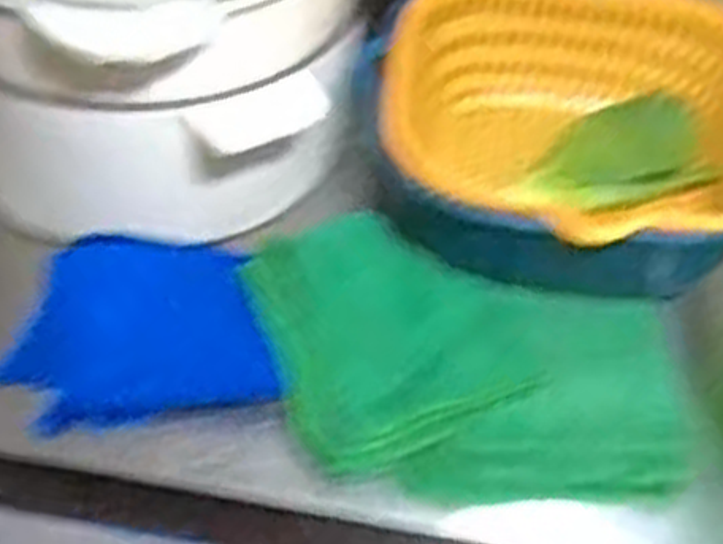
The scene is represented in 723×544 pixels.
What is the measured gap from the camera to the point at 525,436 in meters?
0.67

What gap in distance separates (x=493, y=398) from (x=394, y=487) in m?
0.07

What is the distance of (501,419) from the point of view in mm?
669

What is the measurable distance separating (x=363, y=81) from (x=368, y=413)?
7.50 inches

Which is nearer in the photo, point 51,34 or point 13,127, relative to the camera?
point 51,34

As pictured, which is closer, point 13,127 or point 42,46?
point 42,46

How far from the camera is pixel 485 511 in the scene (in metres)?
0.66

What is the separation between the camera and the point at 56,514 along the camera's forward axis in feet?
2.33

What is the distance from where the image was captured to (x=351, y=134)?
72.8 centimetres

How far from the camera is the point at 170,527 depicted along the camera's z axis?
0.70m

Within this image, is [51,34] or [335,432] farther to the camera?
[335,432]

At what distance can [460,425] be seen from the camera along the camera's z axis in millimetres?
669

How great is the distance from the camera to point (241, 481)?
66.2 centimetres

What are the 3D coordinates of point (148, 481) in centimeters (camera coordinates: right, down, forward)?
(-11.3, 11.1, 66.2)

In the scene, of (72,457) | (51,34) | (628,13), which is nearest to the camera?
(51,34)

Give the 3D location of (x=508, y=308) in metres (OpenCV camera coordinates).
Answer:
(0.080, 0.020, 0.680)

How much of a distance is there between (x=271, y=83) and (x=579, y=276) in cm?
19.7

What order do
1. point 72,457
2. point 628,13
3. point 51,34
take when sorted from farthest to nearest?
point 628,13 → point 72,457 → point 51,34

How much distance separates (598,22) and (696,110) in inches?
3.48

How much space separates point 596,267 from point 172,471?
0.25 m

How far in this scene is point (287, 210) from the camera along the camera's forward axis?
2.436 ft

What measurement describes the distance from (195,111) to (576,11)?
0.30 metres

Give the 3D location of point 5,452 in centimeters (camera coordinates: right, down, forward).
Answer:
(-18.8, 9.5, 65.6)
